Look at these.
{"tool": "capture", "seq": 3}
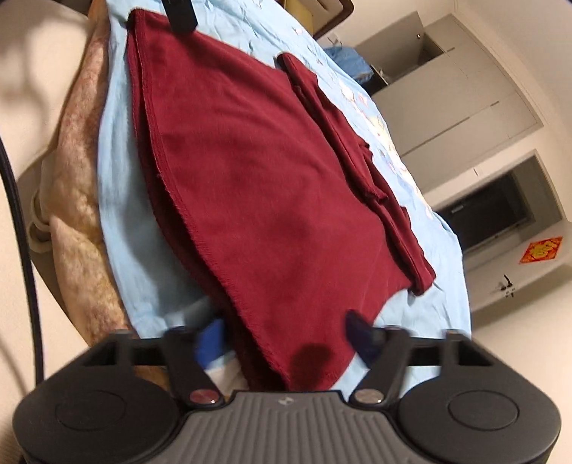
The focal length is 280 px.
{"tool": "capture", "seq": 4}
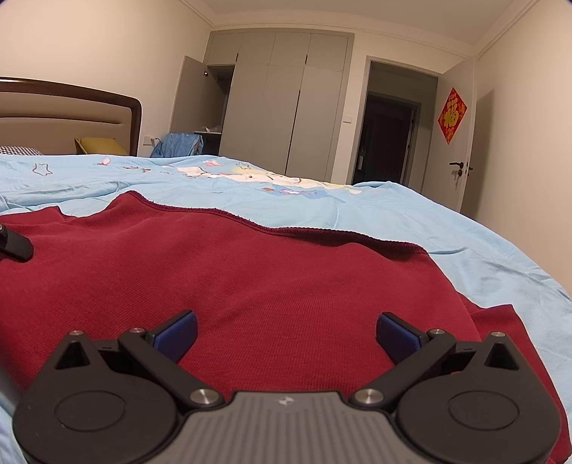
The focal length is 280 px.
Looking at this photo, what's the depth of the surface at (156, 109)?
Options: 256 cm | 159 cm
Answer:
256 cm
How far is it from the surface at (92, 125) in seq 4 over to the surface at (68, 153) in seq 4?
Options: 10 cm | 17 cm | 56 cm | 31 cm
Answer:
31 cm
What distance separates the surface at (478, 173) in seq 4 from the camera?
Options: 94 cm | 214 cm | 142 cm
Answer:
214 cm
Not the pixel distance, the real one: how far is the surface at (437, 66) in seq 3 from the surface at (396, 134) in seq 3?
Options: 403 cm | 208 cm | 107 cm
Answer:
107 cm
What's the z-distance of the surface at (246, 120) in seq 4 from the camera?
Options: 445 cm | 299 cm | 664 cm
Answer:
299 cm
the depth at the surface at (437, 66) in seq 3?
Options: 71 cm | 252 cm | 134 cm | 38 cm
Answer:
252 cm
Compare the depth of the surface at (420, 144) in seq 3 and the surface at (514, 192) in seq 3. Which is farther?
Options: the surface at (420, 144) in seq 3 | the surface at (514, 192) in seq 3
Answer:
the surface at (514, 192) in seq 3
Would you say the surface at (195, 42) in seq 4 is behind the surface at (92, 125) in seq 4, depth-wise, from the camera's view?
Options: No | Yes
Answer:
Yes
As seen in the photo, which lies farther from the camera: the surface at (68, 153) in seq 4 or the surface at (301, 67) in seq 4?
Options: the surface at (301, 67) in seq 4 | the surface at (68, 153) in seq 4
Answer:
the surface at (301, 67) in seq 4
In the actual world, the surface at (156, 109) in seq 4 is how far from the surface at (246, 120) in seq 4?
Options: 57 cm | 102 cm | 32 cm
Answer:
102 cm
